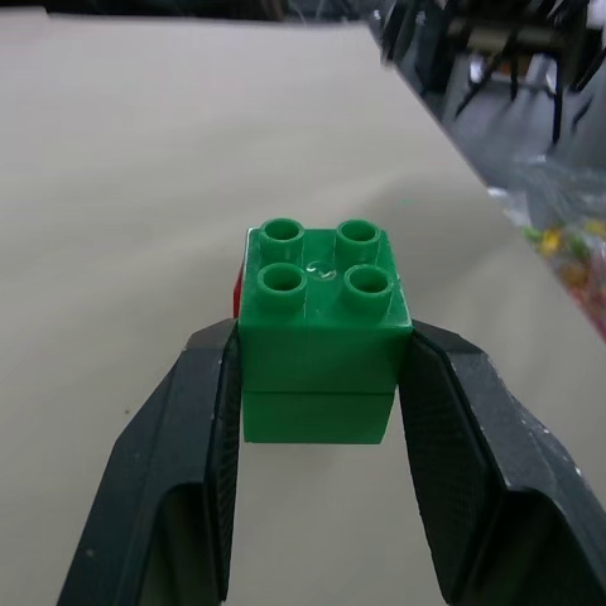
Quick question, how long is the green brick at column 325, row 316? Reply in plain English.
around 4.9 cm
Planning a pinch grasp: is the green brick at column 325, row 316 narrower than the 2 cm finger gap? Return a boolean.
False
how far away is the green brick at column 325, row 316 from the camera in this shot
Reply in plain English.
I'd estimate 9.5 cm.
